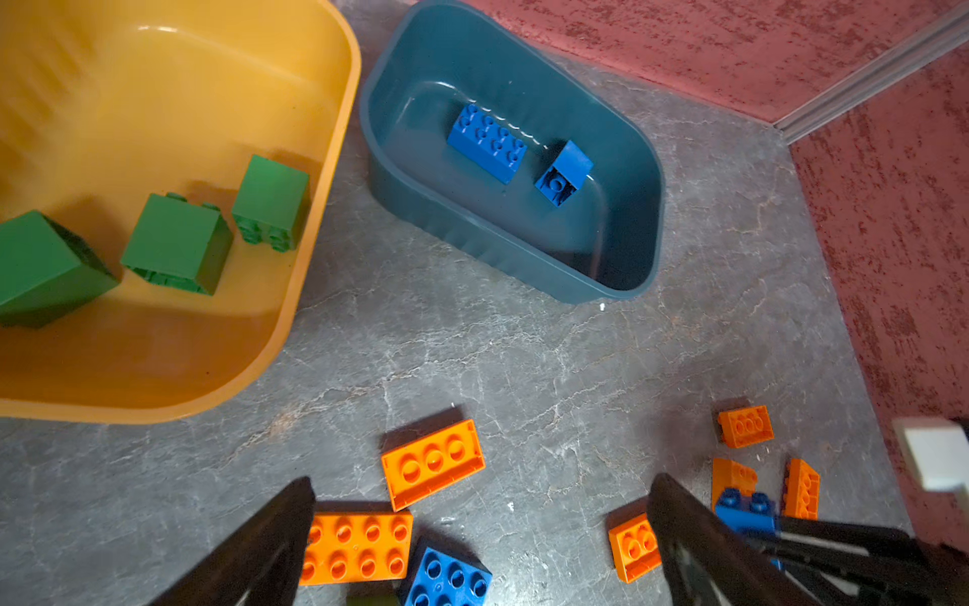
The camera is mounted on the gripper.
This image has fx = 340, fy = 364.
### To come at the chunky green lego near (176, 251) from its side facing the gripper, should you approach it from its right or left, in the camera's view?
right

### Looking at this photo, which side of the orange lego near (435, 461) holds the chunky green lego near (176, 251), right or left?
left

### With the photo rotated by one half turn, is the orange lego near (435, 461) to the left or right of the green brick near (270, 209)?
left

### Would turning the camera to the right make the green brick near (270, 209) drift toward the edge of the frame?
yes

